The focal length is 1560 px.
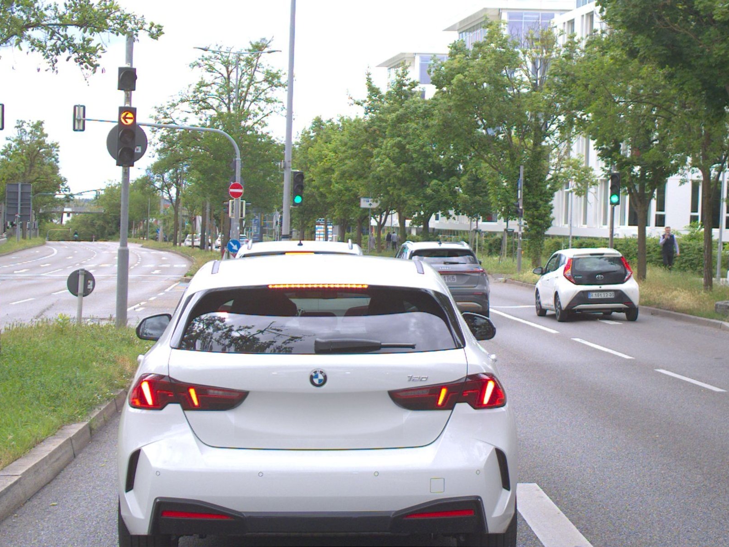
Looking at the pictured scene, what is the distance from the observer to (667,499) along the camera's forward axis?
9556 millimetres

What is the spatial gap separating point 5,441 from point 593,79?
3707 centimetres

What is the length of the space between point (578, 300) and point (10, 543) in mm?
22834

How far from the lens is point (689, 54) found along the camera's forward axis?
3379 cm

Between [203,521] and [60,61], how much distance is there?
10.5 meters

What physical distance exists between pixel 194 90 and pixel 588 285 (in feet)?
168

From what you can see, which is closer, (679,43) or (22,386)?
(22,386)

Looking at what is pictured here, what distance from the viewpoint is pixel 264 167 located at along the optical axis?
65281mm

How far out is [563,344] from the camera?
80.3 ft

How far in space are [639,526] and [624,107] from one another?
30717 mm

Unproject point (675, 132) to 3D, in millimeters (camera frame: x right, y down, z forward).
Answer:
(8145, -3661, 40946)

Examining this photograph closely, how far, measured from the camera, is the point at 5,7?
16.0m

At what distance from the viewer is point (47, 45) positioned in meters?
16.4

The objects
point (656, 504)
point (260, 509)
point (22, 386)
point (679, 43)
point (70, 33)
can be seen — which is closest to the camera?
point (260, 509)

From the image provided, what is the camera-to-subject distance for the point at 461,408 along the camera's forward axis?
21.4 feet

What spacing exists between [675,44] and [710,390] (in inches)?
659

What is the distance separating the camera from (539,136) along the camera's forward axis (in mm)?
64210

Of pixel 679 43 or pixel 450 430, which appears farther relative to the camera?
pixel 679 43

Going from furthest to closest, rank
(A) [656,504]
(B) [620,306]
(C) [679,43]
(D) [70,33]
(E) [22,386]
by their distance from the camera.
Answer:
(C) [679,43] → (B) [620,306] → (D) [70,33] → (E) [22,386] → (A) [656,504]

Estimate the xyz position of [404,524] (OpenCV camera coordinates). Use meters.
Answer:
(0.17, 1.04, 6.49)

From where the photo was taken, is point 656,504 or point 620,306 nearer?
point 656,504

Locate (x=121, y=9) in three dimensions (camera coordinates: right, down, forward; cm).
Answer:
(-243, -262, 1561)

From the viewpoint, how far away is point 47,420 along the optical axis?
443 inches
